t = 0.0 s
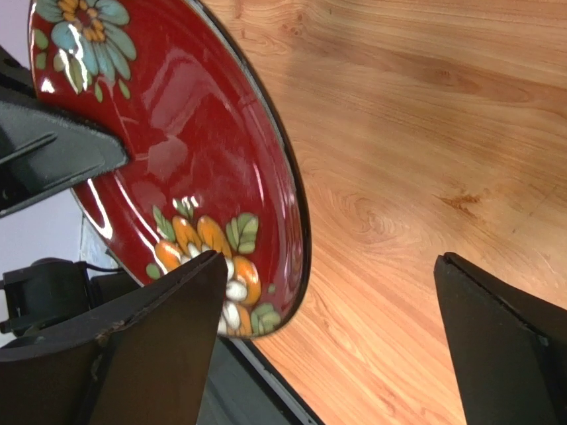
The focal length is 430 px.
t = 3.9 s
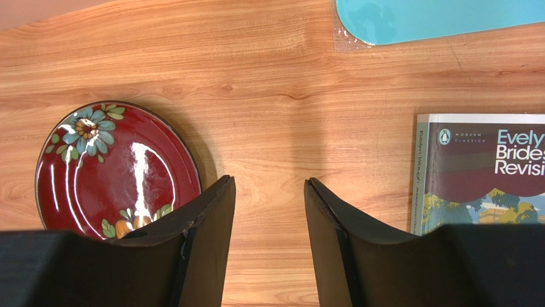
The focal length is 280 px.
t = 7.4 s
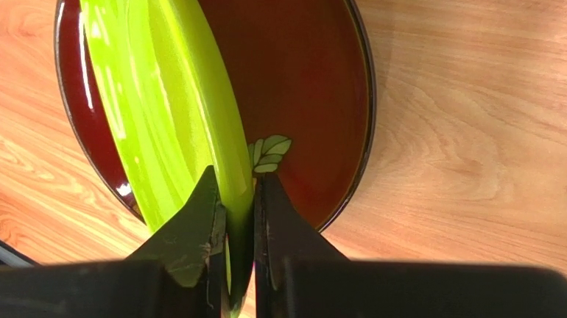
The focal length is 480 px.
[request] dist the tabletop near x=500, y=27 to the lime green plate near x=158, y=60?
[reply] 5 inches
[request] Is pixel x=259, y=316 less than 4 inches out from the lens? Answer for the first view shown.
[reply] nope
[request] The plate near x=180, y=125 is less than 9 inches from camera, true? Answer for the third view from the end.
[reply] yep
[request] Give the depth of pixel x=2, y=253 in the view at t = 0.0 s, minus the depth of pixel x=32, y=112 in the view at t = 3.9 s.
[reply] 21 inches
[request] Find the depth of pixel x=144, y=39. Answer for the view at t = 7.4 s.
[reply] 7 inches
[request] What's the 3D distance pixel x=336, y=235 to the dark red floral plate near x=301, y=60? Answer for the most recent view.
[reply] 3 inches
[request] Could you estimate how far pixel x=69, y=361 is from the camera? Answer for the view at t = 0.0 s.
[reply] 3 inches
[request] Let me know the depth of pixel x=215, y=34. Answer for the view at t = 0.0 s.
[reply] 5 inches
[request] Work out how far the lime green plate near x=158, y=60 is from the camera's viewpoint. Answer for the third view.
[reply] 7 inches
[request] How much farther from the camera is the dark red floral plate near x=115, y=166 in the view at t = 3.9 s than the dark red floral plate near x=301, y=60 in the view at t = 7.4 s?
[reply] 3 inches
